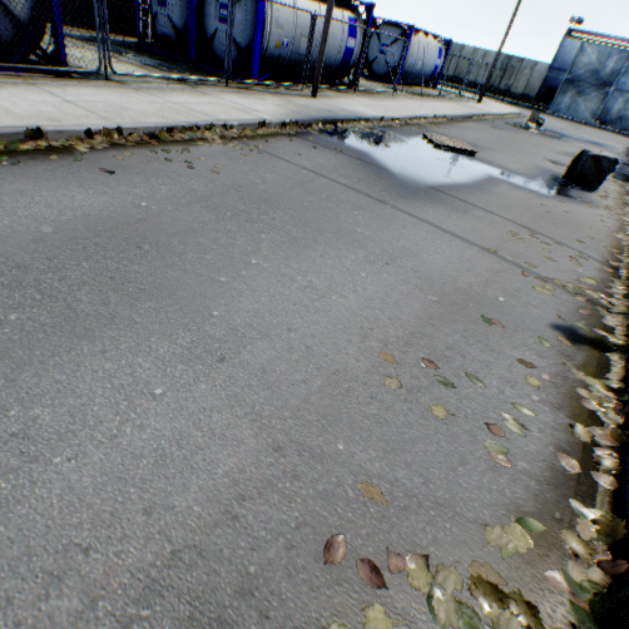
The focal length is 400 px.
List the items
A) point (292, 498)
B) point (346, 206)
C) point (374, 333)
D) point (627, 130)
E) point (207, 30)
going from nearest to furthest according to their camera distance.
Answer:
point (292, 498)
point (374, 333)
point (346, 206)
point (207, 30)
point (627, 130)

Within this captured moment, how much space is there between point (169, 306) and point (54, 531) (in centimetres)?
190

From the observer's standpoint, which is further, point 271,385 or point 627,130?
point 627,130

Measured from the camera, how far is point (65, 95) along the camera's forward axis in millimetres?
7490

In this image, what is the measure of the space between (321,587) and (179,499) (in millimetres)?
819

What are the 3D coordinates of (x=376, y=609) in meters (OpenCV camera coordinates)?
(0.28, 1.35, 1.74)

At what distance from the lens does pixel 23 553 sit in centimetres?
162

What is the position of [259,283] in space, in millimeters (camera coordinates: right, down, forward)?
(-536, -284, 3907)

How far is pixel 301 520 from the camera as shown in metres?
2.02

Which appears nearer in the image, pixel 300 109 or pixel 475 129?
pixel 300 109

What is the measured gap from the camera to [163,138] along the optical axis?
7.18 metres

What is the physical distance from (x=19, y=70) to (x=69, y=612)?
33.6ft

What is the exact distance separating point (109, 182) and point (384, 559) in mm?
5263

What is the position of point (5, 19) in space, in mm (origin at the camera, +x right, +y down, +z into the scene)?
(-5790, -5478, 7742)

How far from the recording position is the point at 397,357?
3.39m

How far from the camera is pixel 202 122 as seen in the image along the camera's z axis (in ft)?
26.3

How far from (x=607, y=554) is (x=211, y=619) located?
216 cm

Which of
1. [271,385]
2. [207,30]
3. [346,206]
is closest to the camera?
[271,385]

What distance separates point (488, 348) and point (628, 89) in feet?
155

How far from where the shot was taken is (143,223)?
4.43m

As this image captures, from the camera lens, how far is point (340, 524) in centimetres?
206

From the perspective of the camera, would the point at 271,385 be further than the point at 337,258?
No

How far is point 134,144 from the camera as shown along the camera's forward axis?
259 inches
